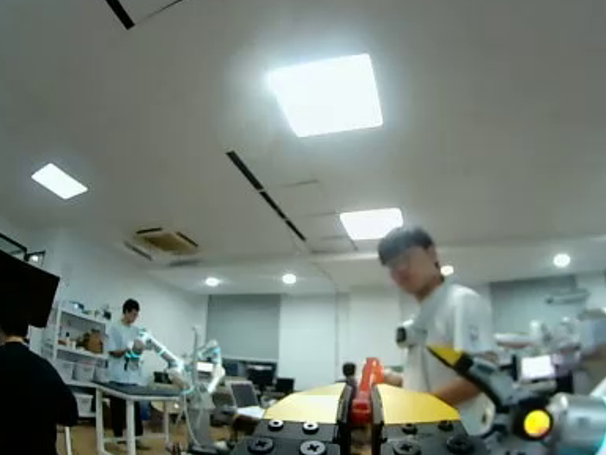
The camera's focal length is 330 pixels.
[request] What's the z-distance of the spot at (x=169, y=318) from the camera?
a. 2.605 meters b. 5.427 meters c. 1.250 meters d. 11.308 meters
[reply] b.
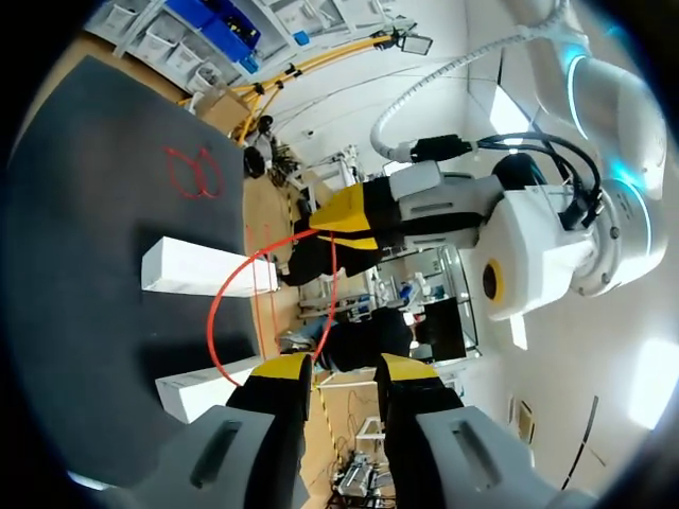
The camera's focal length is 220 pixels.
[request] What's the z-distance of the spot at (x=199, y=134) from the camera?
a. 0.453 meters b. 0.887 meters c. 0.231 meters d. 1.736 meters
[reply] a.
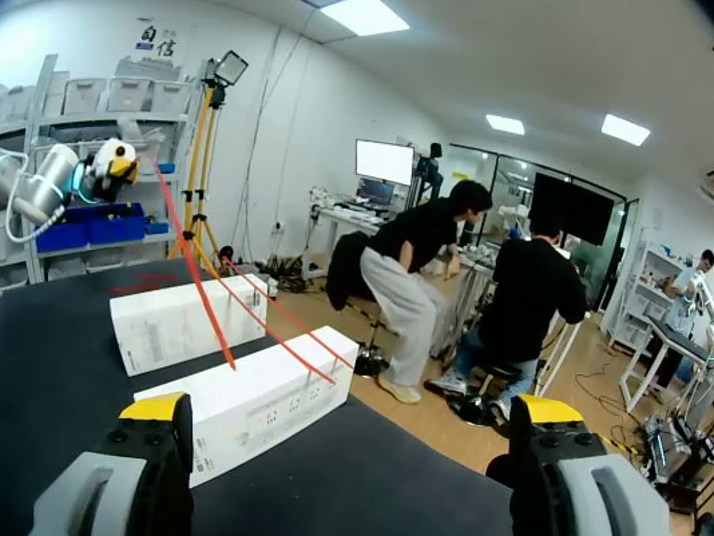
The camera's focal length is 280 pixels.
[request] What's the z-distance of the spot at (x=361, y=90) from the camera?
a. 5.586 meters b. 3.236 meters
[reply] b.
